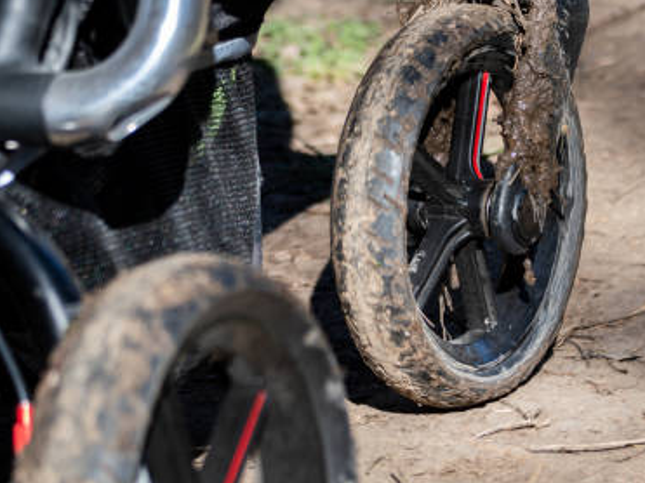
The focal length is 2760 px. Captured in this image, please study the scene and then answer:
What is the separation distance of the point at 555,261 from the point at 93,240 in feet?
5.88

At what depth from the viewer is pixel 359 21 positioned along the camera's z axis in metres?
12.0

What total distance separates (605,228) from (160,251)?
338 centimetres

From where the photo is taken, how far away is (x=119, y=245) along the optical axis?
14.6 ft

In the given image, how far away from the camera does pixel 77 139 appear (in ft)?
12.1

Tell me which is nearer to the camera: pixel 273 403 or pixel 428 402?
pixel 273 403

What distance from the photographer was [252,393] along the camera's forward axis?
145 inches

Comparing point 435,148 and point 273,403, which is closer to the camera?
point 273,403

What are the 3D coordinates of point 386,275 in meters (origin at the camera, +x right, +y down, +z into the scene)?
(0.12, 0.06, 4.98)

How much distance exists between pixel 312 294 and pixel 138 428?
4025 mm

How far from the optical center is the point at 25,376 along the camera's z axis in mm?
4412

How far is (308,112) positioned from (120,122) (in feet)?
20.6

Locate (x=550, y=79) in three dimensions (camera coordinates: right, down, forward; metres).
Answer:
(0.46, -0.33, 5.59)

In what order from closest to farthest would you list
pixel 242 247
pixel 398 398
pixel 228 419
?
pixel 228 419, pixel 242 247, pixel 398 398

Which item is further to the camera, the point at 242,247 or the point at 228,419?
the point at 242,247

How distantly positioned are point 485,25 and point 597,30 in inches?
245

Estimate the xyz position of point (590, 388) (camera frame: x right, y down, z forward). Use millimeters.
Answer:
(580, 318, 5970)

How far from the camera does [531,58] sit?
5.56 m

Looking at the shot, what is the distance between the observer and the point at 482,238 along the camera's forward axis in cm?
567

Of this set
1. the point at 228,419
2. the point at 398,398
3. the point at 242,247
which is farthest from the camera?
the point at 398,398

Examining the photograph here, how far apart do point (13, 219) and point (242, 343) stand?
1.14 ft

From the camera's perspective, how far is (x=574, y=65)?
19.9 ft

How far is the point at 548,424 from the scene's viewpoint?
18.5ft
